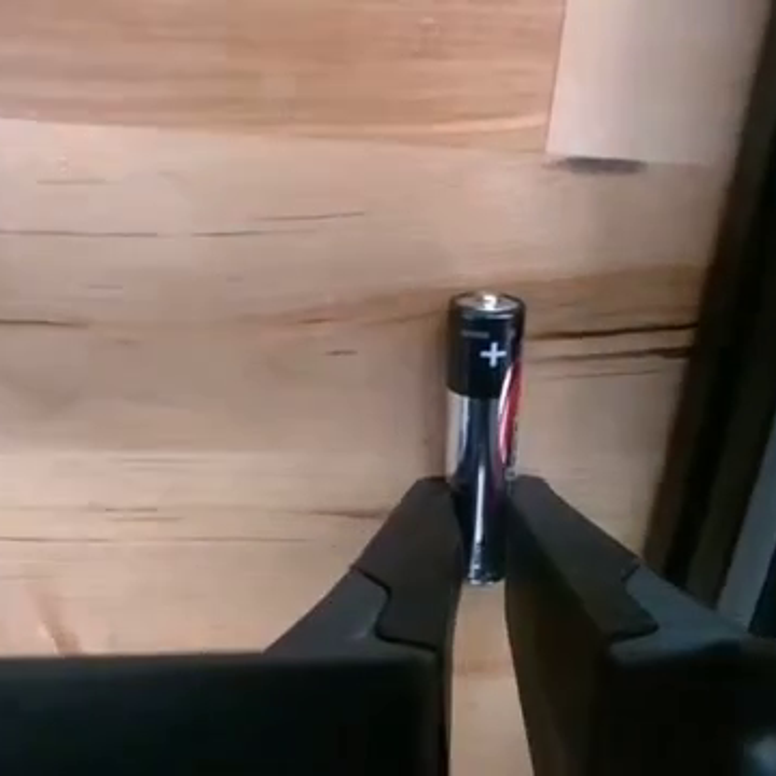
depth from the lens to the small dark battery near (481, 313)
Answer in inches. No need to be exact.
4 inches.
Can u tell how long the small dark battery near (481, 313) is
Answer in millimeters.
42 millimeters.
